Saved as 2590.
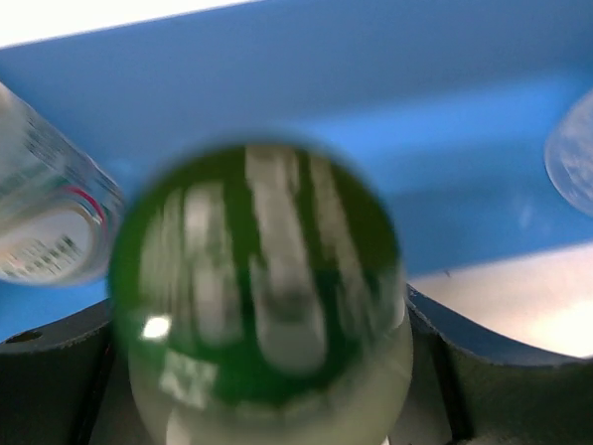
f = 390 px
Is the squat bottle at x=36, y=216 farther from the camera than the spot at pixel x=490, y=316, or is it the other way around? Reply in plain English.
The spot at pixel x=490, y=316 sits farther back.
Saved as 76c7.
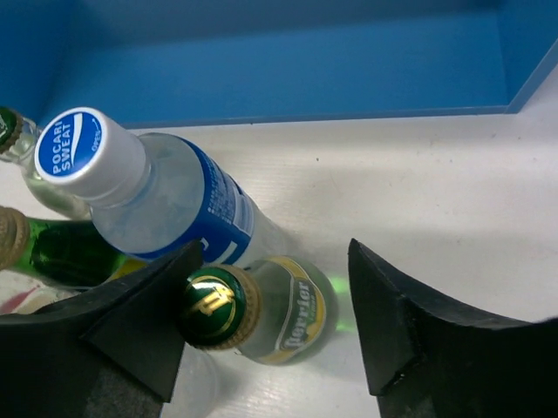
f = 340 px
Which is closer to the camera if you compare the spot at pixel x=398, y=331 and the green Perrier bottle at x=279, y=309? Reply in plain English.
The closer one is the spot at pixel x=398, y=331.
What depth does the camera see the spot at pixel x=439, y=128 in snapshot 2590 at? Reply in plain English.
Maybe 22.0 cm.
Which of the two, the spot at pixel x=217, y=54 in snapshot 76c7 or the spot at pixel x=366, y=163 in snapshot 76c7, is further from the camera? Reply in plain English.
It would be the spot at pixel x=217, y=54 in snapshot 76c7.
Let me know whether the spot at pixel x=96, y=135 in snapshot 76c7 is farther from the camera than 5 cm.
Yes
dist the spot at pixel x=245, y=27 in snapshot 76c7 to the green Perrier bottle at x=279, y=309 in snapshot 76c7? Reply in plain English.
They're about 33.2 cm apart.
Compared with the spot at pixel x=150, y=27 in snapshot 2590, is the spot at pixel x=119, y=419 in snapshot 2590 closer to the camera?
Yes
